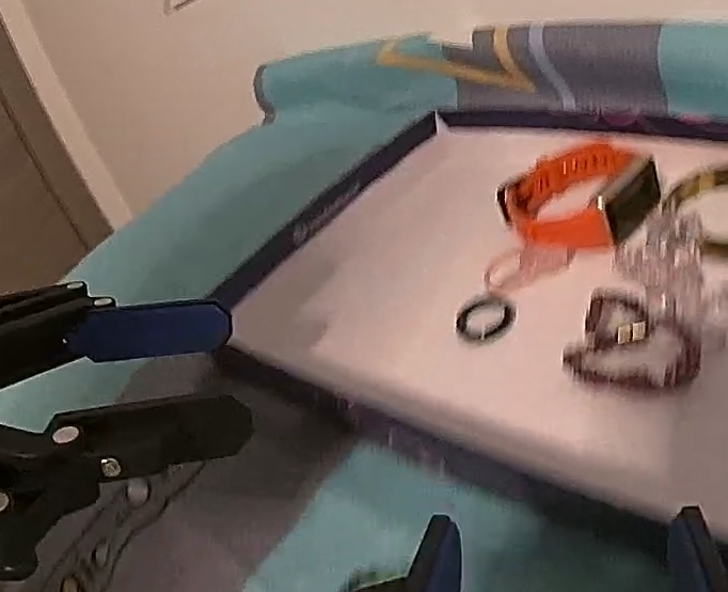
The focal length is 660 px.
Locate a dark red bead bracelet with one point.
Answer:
(633, 354)

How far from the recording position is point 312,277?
318 mm

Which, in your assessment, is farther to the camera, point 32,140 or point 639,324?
point 32,140

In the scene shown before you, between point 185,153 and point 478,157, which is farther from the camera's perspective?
point 185,153

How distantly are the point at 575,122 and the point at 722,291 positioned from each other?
133 millimetres

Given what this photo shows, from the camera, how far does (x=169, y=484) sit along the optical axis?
26.1 cm

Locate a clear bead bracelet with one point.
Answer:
(681, 263)

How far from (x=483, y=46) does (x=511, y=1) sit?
0.122ft

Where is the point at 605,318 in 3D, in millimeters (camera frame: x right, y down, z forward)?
(84, 7, 217)

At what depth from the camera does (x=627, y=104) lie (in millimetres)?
360

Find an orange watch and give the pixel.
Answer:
(574, 204)

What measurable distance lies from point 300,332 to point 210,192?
10.39 inches

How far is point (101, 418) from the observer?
0.514 ft

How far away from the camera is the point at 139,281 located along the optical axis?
443 mm

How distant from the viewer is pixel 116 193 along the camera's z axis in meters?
1.46

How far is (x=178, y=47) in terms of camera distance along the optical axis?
0.80 m

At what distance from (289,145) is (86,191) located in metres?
1.09

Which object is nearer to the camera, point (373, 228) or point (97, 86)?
point (373, 228)

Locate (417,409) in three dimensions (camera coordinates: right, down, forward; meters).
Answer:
(0.019, 0.040, 0.229)

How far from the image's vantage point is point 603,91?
1.206 ft

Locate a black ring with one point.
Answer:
(486, 320)
